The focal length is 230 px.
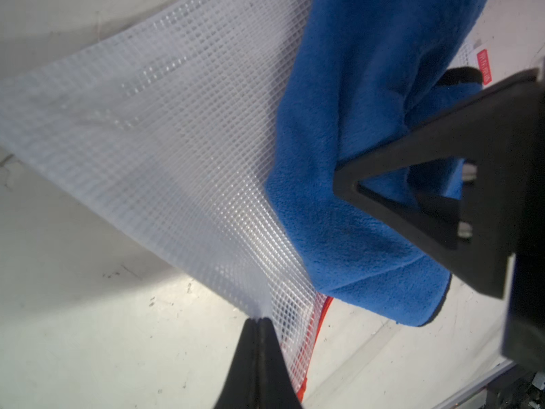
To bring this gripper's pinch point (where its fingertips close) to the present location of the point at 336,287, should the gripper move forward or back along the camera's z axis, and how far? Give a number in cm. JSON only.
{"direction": "forward", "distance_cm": 3.6}

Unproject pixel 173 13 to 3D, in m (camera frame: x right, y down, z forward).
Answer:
(-0.042, -0.076, 0.095)

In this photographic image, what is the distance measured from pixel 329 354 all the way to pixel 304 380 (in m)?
0.025

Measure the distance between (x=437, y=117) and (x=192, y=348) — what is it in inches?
6.34

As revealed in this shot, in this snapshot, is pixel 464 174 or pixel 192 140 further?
pixel 192 140

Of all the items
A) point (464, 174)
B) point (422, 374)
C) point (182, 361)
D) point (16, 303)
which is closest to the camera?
point (464, 174)

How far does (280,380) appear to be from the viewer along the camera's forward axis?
0.212 feet

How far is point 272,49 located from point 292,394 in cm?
12.9

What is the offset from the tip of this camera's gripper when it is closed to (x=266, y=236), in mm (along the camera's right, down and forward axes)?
(1, -32, 35)

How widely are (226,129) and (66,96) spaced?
65mm

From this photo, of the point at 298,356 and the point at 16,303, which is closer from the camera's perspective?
the point at 16,303

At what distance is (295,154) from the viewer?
0.111 meters

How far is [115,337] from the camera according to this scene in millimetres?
117

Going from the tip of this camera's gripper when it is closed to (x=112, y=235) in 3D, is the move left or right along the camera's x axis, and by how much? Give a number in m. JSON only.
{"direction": "left", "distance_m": 0.073}

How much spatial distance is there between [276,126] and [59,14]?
9.7 cm

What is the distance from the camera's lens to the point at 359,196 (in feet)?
0.347

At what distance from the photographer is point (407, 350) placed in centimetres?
21.0

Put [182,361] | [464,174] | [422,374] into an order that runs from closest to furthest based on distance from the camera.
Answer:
[464,174] → [182,361] → [422,374]

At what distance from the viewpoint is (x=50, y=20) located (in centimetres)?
8.5

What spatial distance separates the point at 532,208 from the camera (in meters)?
0.067

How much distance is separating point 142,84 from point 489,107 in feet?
0.401

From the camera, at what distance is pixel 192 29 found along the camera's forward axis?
98 mm

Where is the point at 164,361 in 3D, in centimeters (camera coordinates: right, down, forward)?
(-6.2, 8.4, 12.9)

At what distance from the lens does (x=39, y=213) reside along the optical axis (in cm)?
9.5

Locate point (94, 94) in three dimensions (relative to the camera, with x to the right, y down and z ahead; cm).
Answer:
(-7.4, -4.2, 9.0)

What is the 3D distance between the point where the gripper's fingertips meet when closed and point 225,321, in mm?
52
